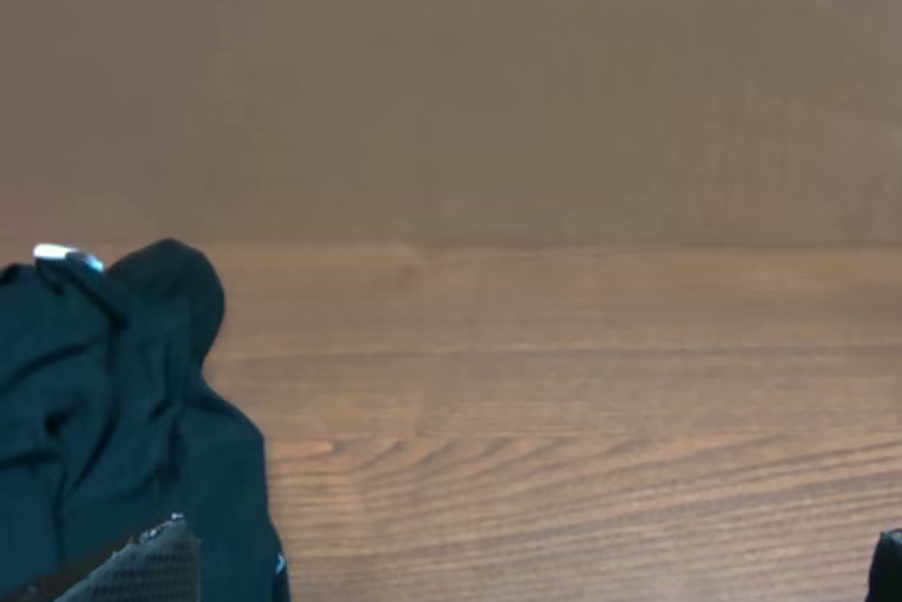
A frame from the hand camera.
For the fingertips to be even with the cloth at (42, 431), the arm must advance 20 cm.
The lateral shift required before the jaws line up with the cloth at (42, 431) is 23 cm to the left.
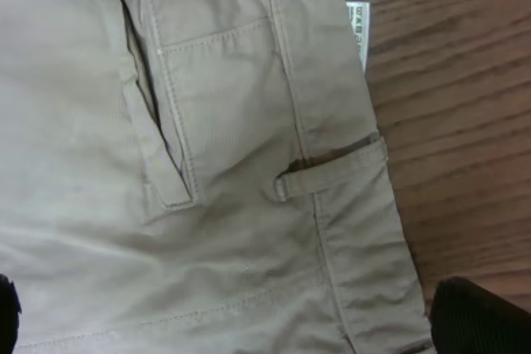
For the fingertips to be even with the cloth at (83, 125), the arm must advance 14 cm.
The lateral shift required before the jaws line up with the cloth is 8 cm to the left.
